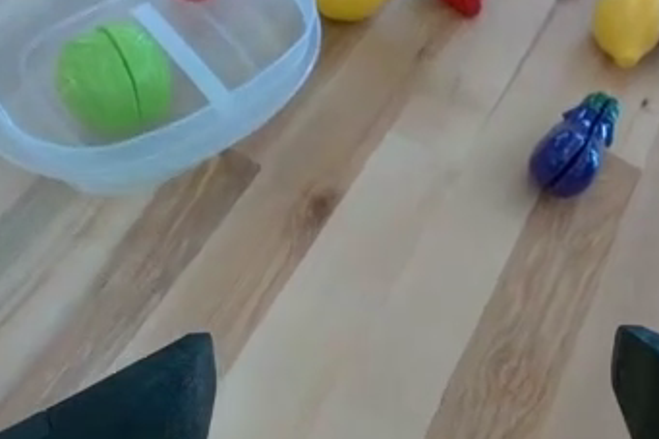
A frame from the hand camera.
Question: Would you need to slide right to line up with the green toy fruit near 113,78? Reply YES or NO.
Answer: NO

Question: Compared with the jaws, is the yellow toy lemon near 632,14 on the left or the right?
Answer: right

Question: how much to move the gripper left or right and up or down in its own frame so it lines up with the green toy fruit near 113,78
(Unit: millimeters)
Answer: 120 millimeters to the left, 31 millimeters up

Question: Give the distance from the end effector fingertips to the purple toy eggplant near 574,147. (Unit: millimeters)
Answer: about 240 millimeters

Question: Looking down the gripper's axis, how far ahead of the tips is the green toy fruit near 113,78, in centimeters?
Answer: about 19.5 centimeters

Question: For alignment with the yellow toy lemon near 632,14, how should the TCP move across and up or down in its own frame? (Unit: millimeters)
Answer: 152 millimeters to the right, 60 millimeters up

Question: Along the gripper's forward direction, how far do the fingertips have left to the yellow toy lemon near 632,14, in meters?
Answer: about 0.292 meters

